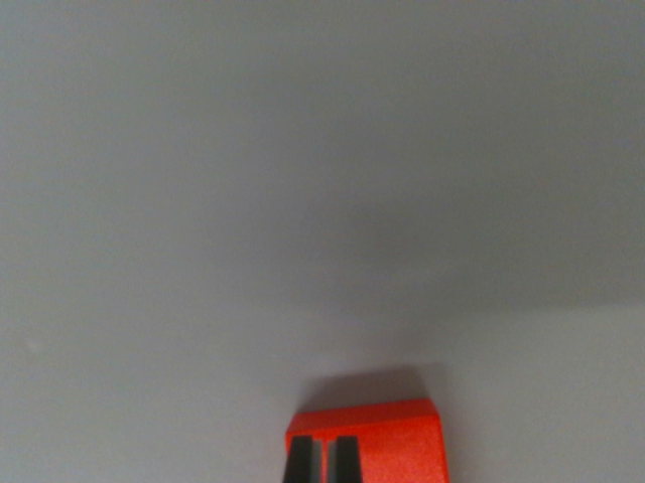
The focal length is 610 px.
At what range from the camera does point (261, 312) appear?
0.196 meters

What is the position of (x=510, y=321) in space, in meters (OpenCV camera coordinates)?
(0.057, 0.023, 0.193)

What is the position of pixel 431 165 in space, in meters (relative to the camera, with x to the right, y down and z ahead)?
(0.033, -0.026, 0.193)

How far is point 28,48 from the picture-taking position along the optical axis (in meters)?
0.197

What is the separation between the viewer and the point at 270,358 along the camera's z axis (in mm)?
196

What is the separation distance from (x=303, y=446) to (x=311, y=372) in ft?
0.183

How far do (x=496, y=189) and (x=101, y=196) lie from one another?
125 millimetres

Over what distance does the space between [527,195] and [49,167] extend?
15.1 centimetres

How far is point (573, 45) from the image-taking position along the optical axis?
191mm

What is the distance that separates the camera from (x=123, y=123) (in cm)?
19.7

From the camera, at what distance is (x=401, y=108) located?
0.193 metres

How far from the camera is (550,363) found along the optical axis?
0.193 meters

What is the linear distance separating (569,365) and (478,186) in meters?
0.062

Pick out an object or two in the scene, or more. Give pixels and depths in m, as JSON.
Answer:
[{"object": "red block", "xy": [388, 443], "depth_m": 0.174}]

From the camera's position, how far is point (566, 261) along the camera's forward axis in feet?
0.631
